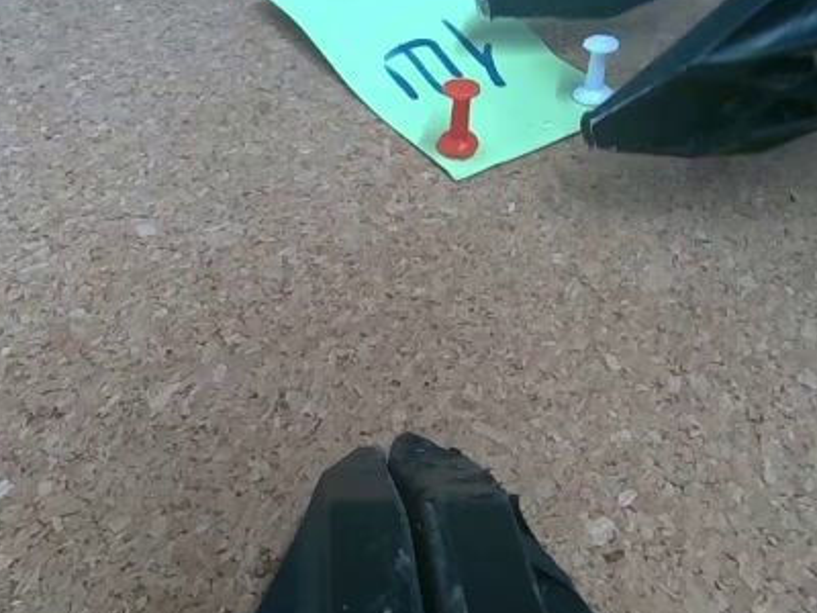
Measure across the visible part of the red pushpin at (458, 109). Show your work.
Actual span ≈ 1.4 cm
Edge pixels: (457, 158), (459, 78)
Span in pixels = √((459 − 457)² + (158 − 78)²) = 80 px
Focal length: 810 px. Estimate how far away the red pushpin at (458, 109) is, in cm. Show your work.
Depth = focal length × actual span / span in pixels = 810 × 1.4 / 80 = 14.2 cm
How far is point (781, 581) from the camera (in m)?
0.101
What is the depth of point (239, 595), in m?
0.096
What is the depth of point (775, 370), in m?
0.124
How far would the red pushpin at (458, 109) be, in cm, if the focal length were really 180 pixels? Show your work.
Depth = focal length × actual span / span in pixels = 180 × 1.4 / 80 = 3.1 cm
